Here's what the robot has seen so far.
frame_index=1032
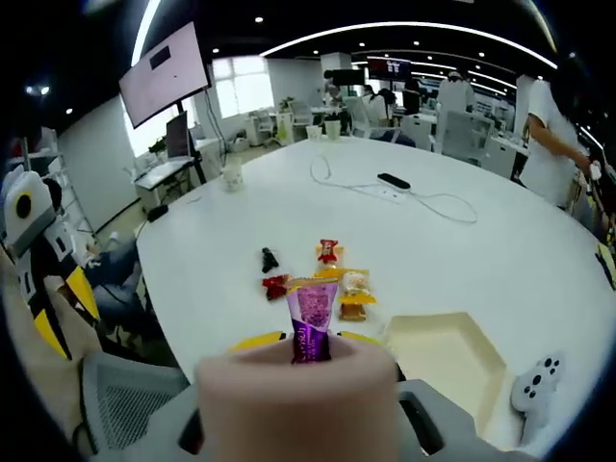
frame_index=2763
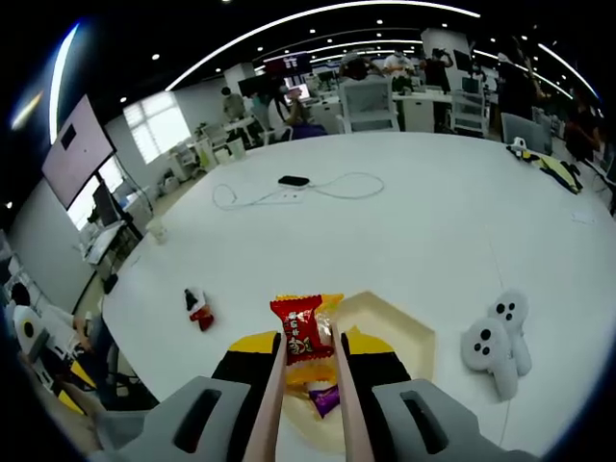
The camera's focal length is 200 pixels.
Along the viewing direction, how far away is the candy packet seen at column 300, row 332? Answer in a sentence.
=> The distance between the lens and the candy packet seen at column 300, row 332 is 105 millimeters.
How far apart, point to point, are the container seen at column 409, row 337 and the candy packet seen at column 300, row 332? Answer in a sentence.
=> Measured point to point, the container seen at column 409, row 337 and the candy packet seen at column 300, row 332 are 192 millimeters apart.
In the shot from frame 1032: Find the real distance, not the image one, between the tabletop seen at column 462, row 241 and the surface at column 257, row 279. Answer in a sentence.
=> The tabletop seen at column 462, row 241 and the surface at column 257, row 279 are 425 millimeters apart.
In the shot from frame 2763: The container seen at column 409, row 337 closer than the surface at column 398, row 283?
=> yep
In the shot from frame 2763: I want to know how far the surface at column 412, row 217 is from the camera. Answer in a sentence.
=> The surface at column 412, row 217 sits 396 millimeters from the camera.
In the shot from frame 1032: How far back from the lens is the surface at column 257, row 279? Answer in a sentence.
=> The depth at the surface at column 257, row 279 is 345 millimeters.
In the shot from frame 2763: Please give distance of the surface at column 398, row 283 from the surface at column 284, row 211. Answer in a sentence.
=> Going straight from the surface at column 398, row 283 to the surface at column 284, row 211 covers 338 millimeters.
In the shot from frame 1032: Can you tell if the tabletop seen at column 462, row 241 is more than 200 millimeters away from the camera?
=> yep
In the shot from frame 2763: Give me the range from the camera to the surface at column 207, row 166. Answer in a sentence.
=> The estimated depth of the surface at column 207, row 166 from the camera is 3615 millimeters.
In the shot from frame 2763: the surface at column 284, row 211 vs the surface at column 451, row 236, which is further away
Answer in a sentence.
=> Of the two, the surface at column 284, row 211 and the surface at column 451, row 236, the farther is the surface at column 284, row 211.
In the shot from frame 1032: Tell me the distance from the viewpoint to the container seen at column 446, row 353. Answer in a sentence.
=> The container seen at column 446, row 353 is at a depth of 195 millimeters.
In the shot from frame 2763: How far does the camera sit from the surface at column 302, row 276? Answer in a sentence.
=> The surface at column 302, row 276 has a depth from the camera of 356 millimeters.
